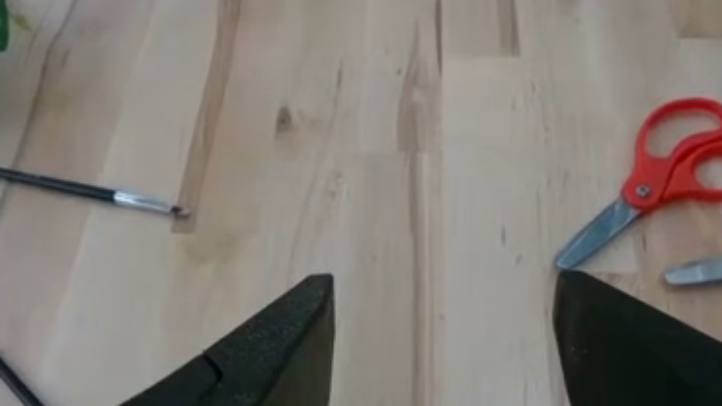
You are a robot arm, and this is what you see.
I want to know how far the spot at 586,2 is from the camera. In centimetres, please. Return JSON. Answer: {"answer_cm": 35.8}
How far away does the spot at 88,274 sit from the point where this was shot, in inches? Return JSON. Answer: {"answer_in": 11.9}
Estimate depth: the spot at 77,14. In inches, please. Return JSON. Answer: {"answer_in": 15.4}
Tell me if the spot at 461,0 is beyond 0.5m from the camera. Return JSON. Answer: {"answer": false}
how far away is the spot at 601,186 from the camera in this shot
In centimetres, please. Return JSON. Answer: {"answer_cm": 30.0}
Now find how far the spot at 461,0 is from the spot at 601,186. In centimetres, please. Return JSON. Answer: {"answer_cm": 14.3}
